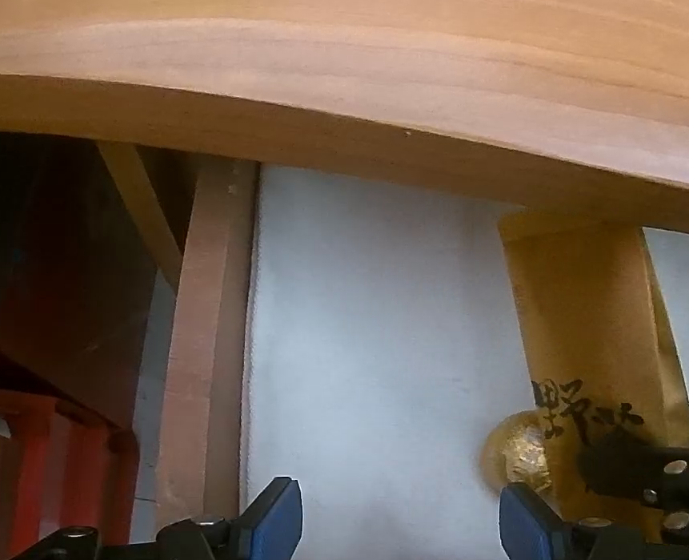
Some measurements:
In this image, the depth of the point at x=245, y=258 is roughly 21.5 centimeters.
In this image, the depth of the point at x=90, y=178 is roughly 37.9 centimeters.
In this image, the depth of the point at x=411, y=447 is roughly 22.8 centimeters.
